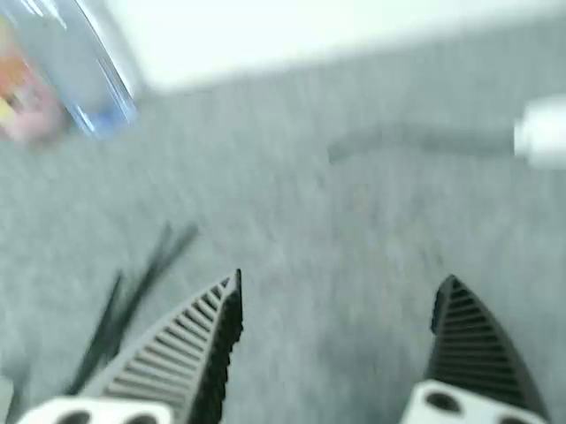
Let me know the depth of the spot at pixel (294, 373).
Answer: roughly 7.8 inches
Of the spot at pixel (497, 329) and the spot at pixel (506, 222), which one is farther from the camera?
Answer: the spot at pixel (506, 222)
For this image, determine the depth of the spot at pixel (306, 321).
Answer: roughly 8.4 inches
At what distance from the camera does the spot at pixel (531, 112) appear?
Answer: roughly 11.0 inches
Let me know the depth of the spot at pixel (364, 139).
Answer: roughly 11.6 inches
Under 5.1 inches from the camera, the spot at pixel (546, 162)? Answer yes or no.
Answer: no
Find the real distance, not the image one, between the spot at pixel (364, 139) and the spot at pixel (294, 373).
Answer: roughly 6.9 inches
